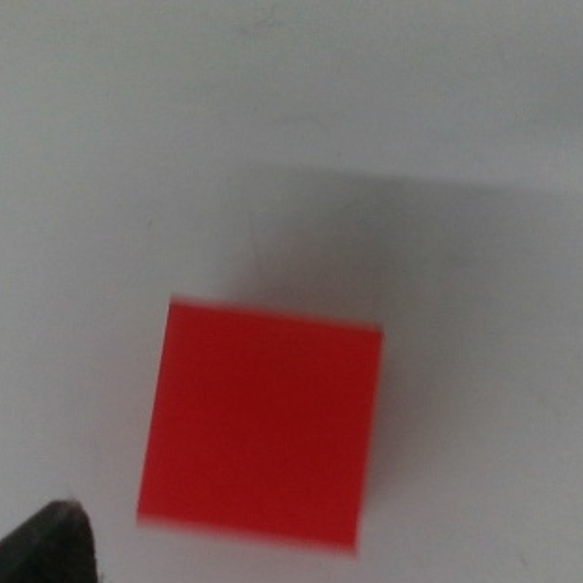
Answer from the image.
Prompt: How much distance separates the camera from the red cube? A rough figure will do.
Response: Approximately 189 mm.

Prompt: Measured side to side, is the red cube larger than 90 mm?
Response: No.

